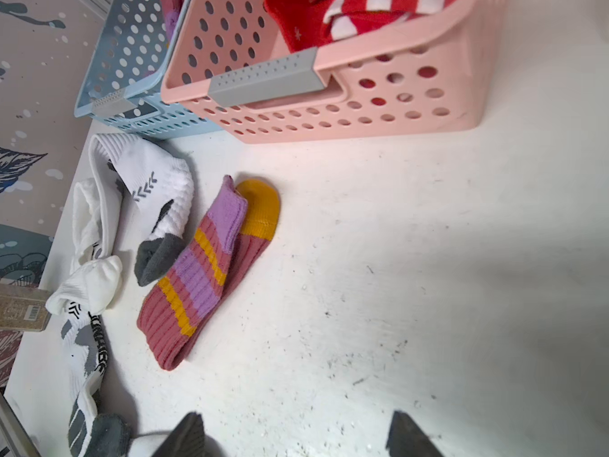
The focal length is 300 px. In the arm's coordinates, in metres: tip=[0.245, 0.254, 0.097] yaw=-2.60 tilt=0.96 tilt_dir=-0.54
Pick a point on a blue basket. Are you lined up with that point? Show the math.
Blue basket: at (118, 97)
Where the gripper would land if it went straight down: (387, 405)
Gap right in the picture ≈ -0.190 m
Gap up in the picture ≈ 0.230 m
Picture right, in the arm's axes = (cos(yaw), sin(yaw)) = (cos(-2.60), sin(-2.60)) = (-0.857, -0.516)
Picture up, in the arm's axes = (-sin(yaw), cos(yaw)) = (0.516, -0.857)
Move = gap right × picture right + gap up × picture up = -0.190 × (-0.857, -0.516) + 0.230 × (0.516, -0.857) = (0.282, -0.099) m
Goal = tip + move = (0.245, 0.254) + (0.282, -0.099) = (0.527, 0.155) m
Length of the move = √(0.282² + (-0.099)²) = 0.299 m
Lined up (within 0.02 m)? 0.299 ≥ 0.02, so no
